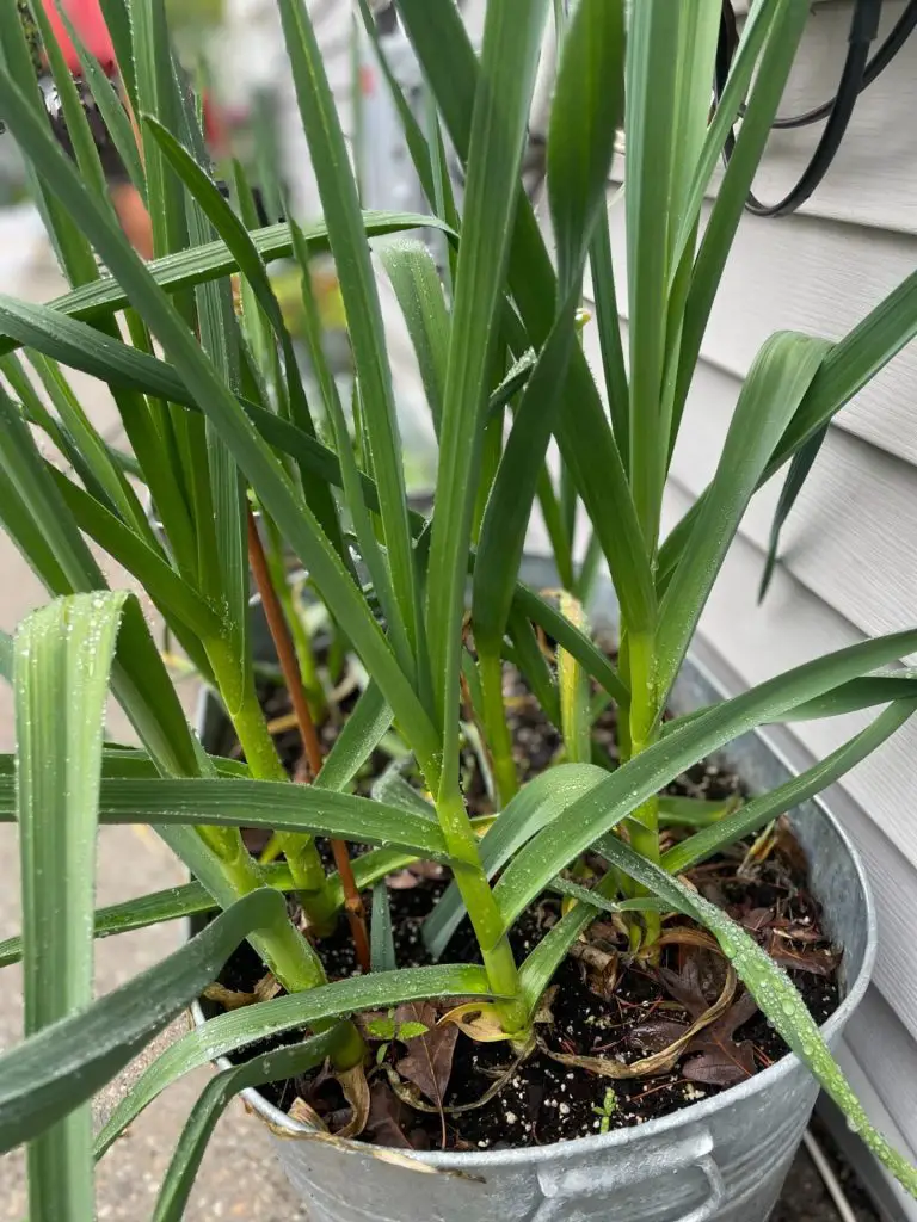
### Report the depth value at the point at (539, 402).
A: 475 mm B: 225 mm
A: 475 mm

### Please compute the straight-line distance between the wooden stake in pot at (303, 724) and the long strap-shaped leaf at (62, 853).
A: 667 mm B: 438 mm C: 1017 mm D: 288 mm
D: 288 mm

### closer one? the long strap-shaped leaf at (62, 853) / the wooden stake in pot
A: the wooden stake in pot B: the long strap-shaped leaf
B: the long strap-shaped leaf

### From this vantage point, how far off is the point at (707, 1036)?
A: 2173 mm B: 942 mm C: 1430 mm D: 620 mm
D: 620 mm

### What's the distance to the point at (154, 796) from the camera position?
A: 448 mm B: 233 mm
A: 448 mm

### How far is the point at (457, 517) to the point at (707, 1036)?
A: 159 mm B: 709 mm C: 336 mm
C: 336 mm

